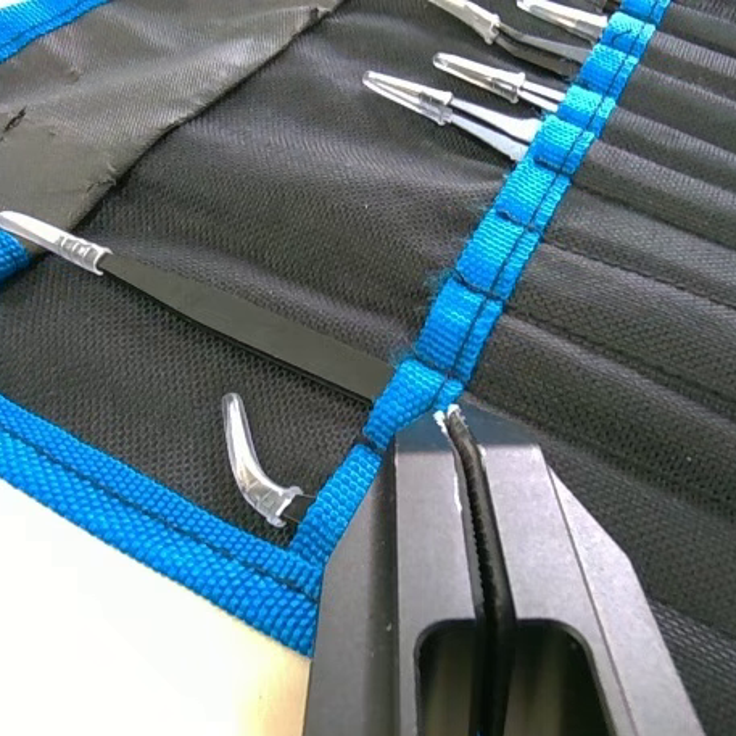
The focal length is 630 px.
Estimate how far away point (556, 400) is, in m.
0.110
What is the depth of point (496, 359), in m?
0.112
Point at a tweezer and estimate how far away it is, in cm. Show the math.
Pixel: (509, 136)
Opposite edges: (378, 94), (529, 141)
Size in pixels = √((529 - 378)² + (141 - 94)²) = 158 px
Real size ≈ 3.8 cm
Distance from the camera = focal length · real size / size in pixels = 630 · 3.8 / 158 = 15.2 cm
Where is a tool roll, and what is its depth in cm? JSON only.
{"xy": [667, 290], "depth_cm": 12.1}
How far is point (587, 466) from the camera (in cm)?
10.7
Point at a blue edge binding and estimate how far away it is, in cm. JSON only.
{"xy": [260, 580], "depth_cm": 8.9}
